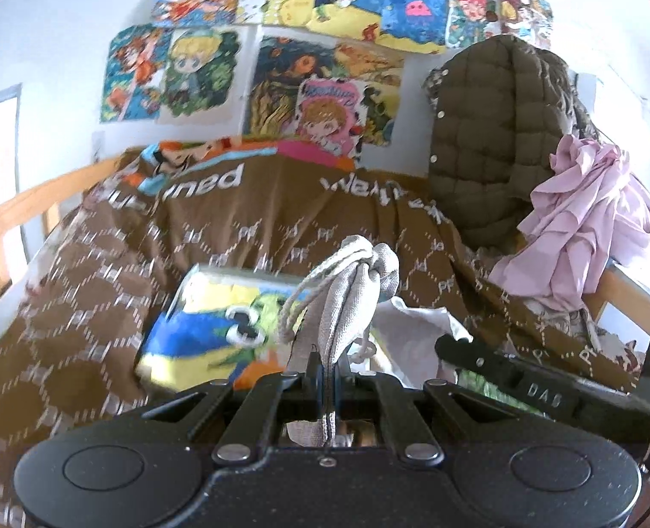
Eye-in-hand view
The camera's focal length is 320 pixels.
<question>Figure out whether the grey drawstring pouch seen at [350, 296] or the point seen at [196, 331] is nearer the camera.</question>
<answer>the grey drawstring pouch</answer>
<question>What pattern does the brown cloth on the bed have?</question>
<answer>It has a pale criss-cross lattice with small bow-like motifs.</answer>
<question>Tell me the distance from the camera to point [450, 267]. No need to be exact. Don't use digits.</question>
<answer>six hundred twenty millimetres</answer>
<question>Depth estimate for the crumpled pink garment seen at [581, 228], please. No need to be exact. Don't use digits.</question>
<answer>four hundred eighty millimetres</answer>
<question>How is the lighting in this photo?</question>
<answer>Bright, with washed-out areas at the edges.</answer>
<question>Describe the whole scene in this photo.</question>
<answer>A black gripper reaches over a bed covered with a brown patterned cloth, with a grey corded bag or cloth at its tip and a colourful cartoon-printed item behind it. A quilted dark olive jacket and a crumpled pink garment hang at the right side of the wooden bed frame. Colourful cartoon pictures are stuck to the pale wall behind.</answer>
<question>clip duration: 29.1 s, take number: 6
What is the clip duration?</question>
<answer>The clip duration is 29.1 s.</answer>
